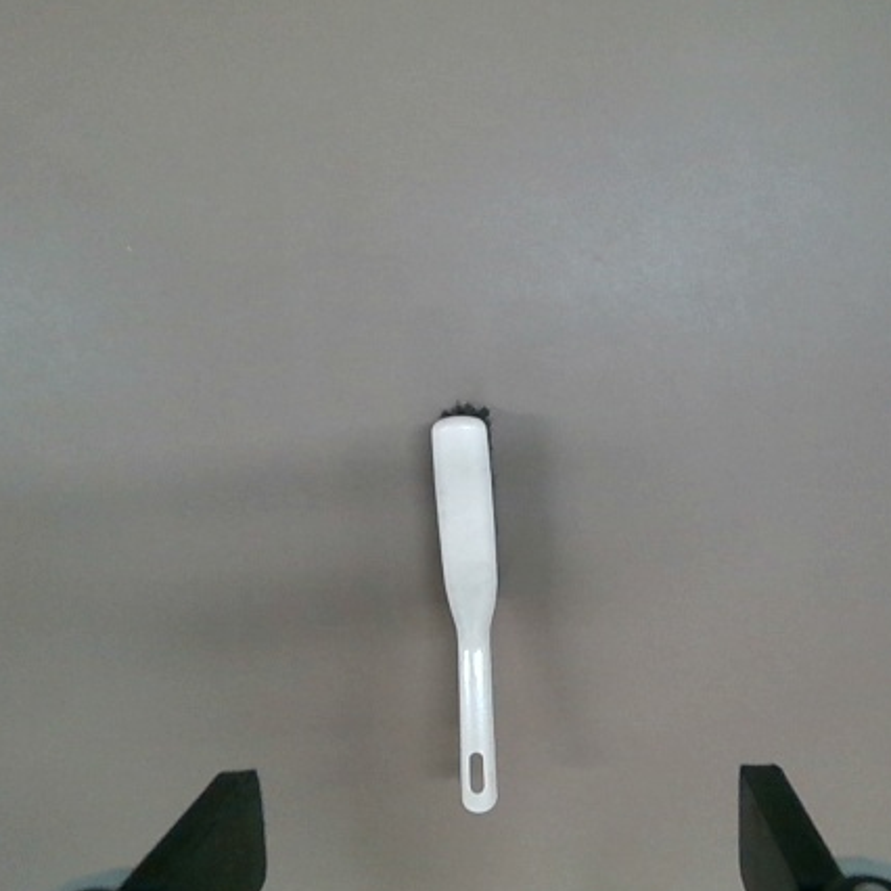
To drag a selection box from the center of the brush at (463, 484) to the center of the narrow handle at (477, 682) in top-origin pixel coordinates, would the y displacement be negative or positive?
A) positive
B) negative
A)
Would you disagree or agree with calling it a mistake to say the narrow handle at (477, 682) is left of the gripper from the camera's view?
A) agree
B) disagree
B)
